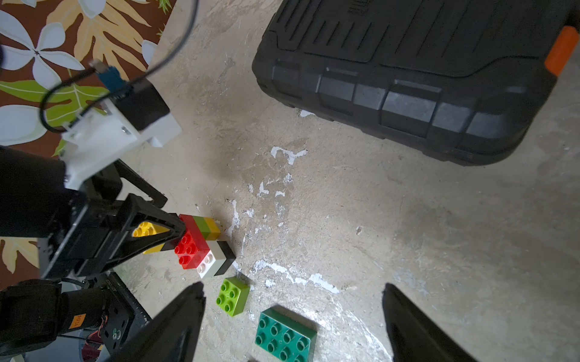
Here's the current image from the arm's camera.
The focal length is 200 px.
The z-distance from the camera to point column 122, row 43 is 57.0 cm.
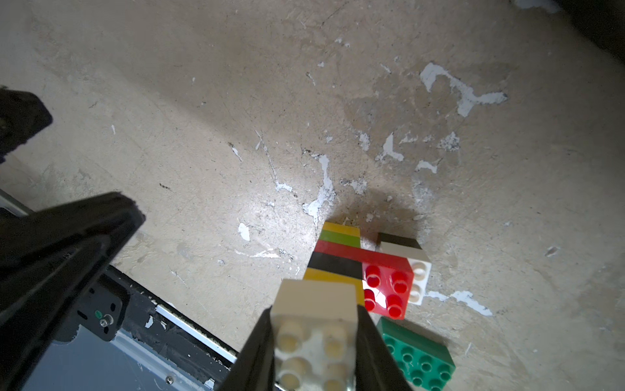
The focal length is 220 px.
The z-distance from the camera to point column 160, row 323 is 25.9 cm.
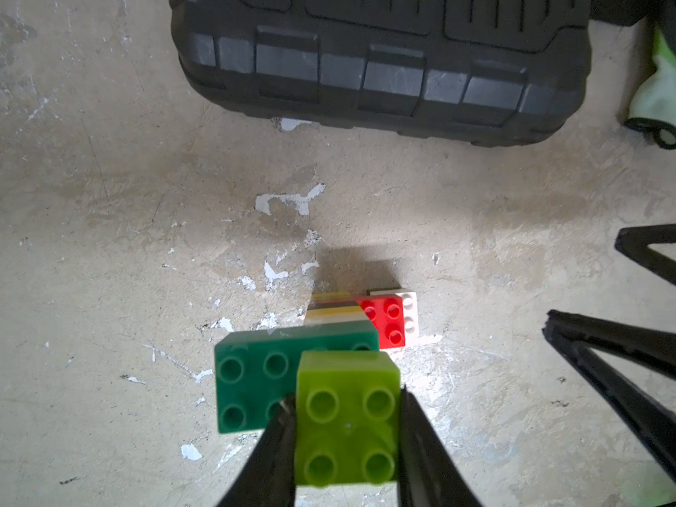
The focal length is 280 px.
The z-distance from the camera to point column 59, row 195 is 23.4 cm.
